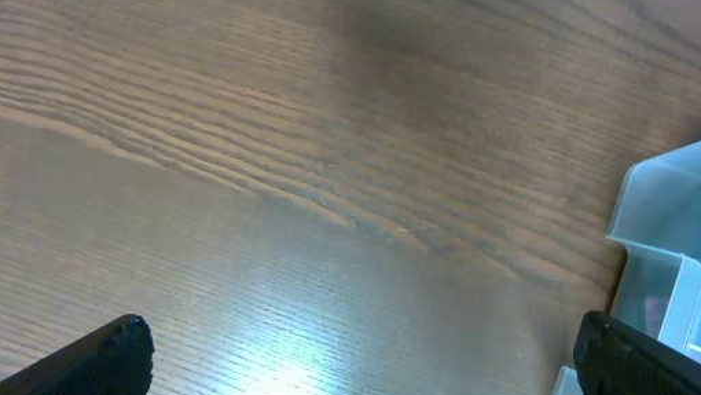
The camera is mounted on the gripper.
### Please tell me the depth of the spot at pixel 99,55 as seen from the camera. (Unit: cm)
Its depth is about 35 cm.

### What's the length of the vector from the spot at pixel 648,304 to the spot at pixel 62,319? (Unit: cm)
Roughly 43 cm in a straight line.

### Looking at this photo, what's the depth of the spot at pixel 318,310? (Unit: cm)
About 35 cm from the camera.

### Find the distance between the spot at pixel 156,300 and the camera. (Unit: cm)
The depth is 35 cm.

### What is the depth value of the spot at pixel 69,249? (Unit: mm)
About 351 mm.

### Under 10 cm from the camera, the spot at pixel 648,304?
No

